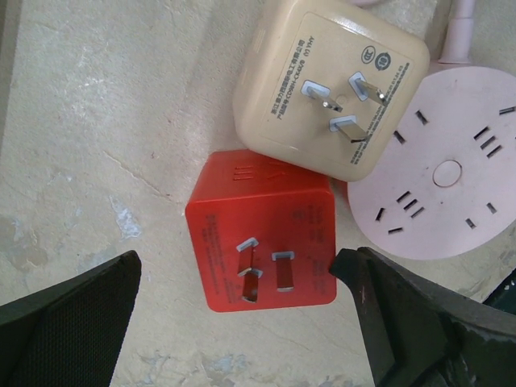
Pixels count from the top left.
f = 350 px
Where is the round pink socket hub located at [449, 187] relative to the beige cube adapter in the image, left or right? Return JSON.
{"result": "right"}
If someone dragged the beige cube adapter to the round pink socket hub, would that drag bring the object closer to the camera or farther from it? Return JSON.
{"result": "farther"}
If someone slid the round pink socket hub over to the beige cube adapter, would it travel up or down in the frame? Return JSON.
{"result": "up"}
